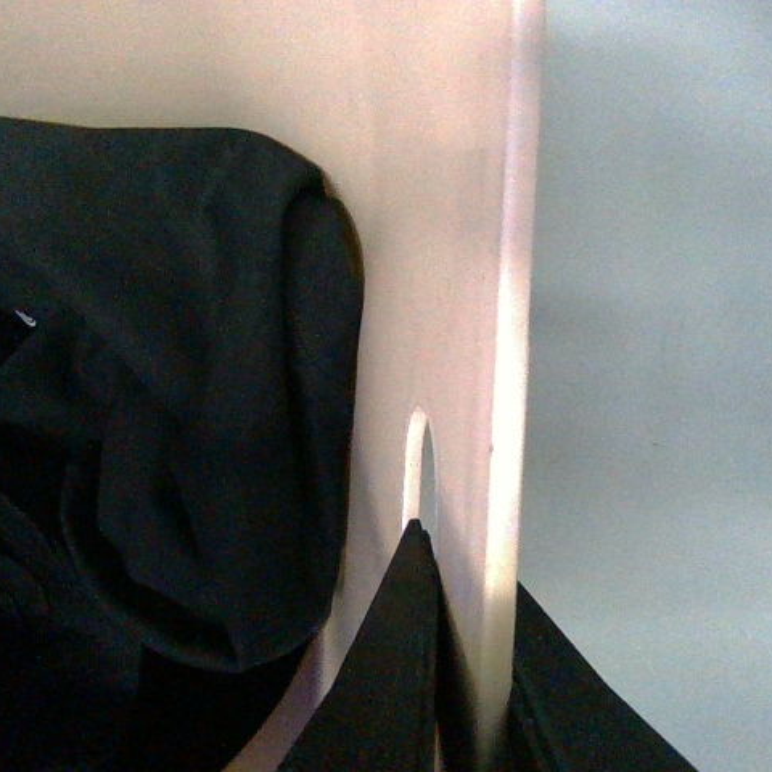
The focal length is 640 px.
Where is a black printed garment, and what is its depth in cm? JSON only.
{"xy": [106, 317], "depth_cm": 20.6}
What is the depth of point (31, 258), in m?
0.204
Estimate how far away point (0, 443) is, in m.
0.242
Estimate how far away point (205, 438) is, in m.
0.202
